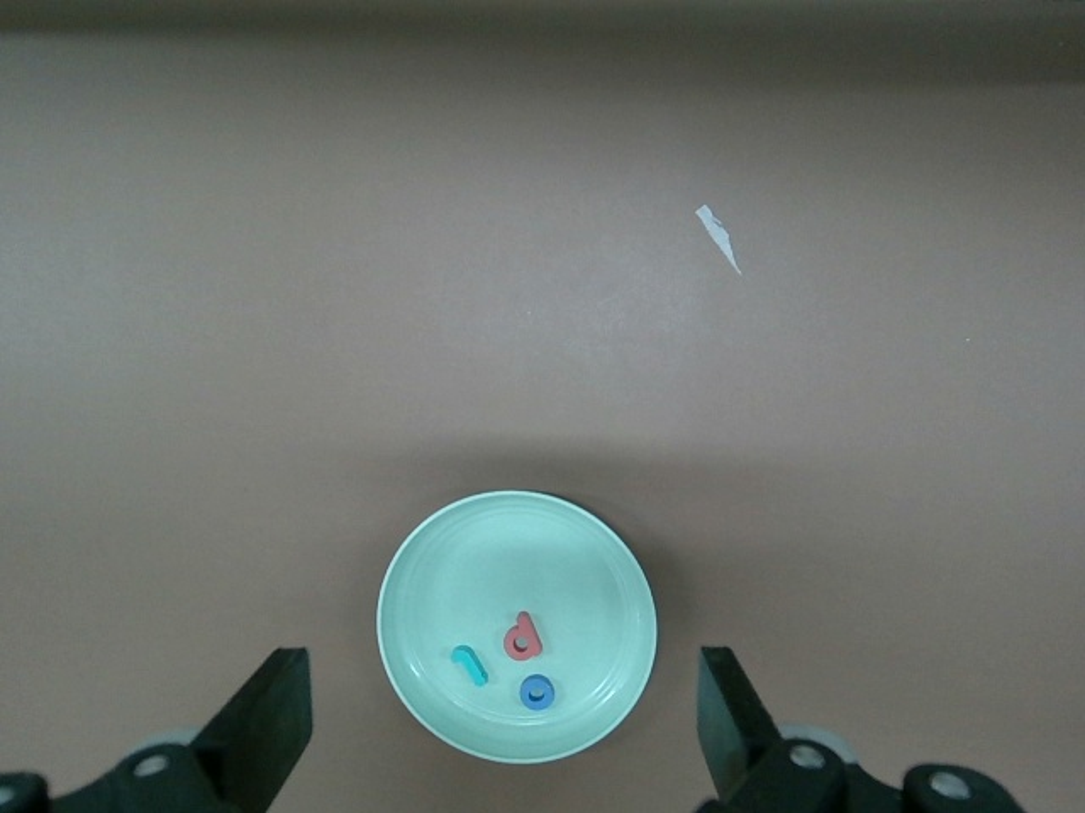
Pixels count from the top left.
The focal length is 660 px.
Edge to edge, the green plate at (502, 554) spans 7.7 inches.
